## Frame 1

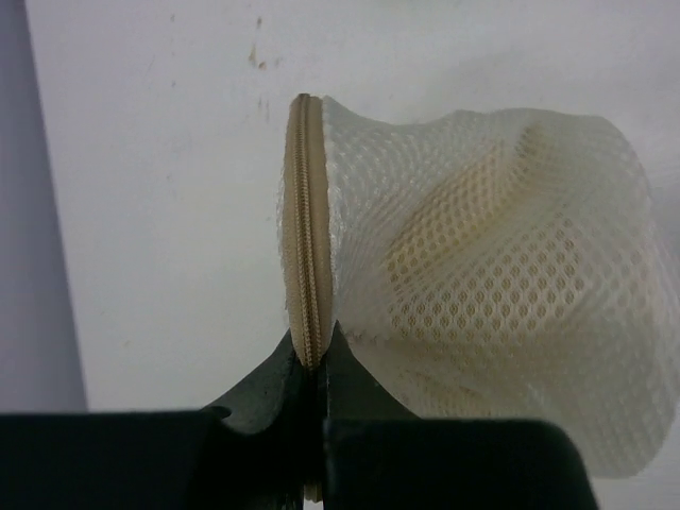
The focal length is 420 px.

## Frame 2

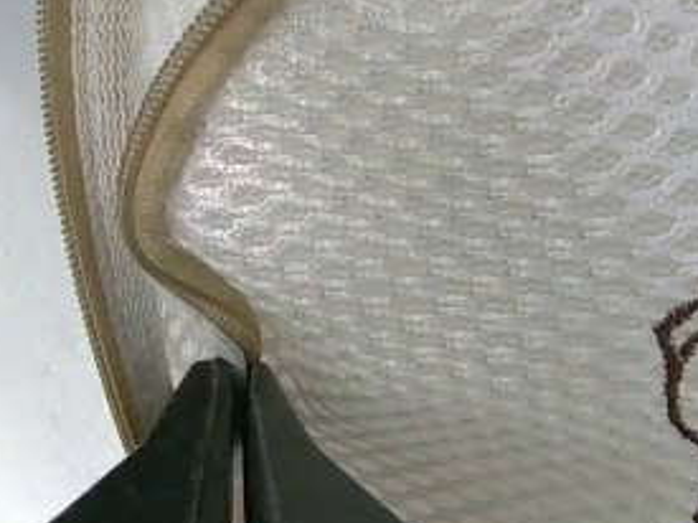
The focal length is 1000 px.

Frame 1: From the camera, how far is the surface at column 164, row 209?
Close to 42.3 centimeters.
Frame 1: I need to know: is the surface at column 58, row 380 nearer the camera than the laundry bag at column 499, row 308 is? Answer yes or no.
No.
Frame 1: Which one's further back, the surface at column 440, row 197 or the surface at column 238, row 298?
Farther: the surface at column 238, row 298
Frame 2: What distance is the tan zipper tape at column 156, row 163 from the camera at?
Looks like 11.3 centimeters.
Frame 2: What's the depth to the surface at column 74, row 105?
The depth is 13.2 centimeters.
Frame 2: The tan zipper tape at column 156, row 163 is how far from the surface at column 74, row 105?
Looks like 2.7 centimeters.
